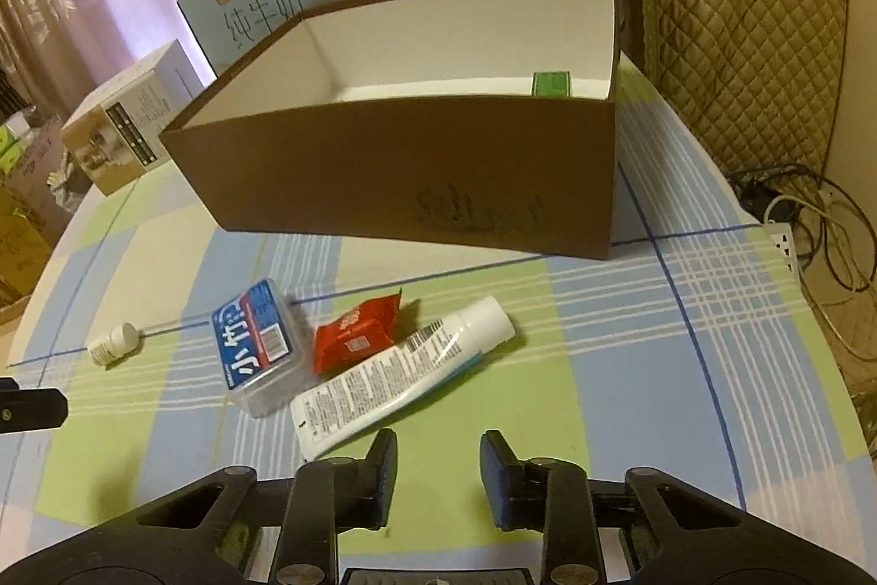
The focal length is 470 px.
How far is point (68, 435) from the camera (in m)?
0.315
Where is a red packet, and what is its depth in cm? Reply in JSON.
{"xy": [357, 334], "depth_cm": 26.7}
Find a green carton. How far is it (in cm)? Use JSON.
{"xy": [552, 84], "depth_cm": 31.3}
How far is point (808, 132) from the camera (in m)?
0.562
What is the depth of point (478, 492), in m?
0.225
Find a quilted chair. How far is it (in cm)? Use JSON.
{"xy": [743, 22], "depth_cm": 45.3}
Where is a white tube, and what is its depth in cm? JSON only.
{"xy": [400, 375], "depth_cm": 25.9}
